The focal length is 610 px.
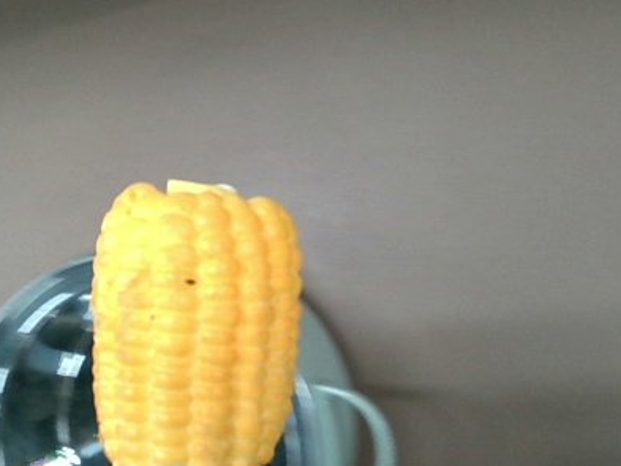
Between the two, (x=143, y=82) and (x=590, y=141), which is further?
(x=143, y=82)

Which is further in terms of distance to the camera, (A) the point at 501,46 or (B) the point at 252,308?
(A) the point at 501,46

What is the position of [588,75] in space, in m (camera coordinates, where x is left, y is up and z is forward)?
(-0.188, 0.107, 0.445)

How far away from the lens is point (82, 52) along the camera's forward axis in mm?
532

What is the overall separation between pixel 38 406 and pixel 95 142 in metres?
0.239

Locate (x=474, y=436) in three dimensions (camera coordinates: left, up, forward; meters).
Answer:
(-0.114, -0.143, 0.438)

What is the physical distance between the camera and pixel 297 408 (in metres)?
0.327

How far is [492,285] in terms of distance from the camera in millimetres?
445

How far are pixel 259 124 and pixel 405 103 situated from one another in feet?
0.370

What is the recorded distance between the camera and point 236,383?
0.400 feet

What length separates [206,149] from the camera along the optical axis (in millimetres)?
499

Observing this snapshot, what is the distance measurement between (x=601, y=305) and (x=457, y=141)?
0.484 feet

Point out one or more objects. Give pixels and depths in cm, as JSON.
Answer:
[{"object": "cob", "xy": [196, 390], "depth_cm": 11.8}]

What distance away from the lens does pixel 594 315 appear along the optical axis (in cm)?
43.1

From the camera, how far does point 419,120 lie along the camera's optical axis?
466 mm

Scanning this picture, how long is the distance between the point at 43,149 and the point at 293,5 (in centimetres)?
25.3

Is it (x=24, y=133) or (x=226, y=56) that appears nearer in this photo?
(x=226, y=56)

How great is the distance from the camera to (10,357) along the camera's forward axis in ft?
1.246
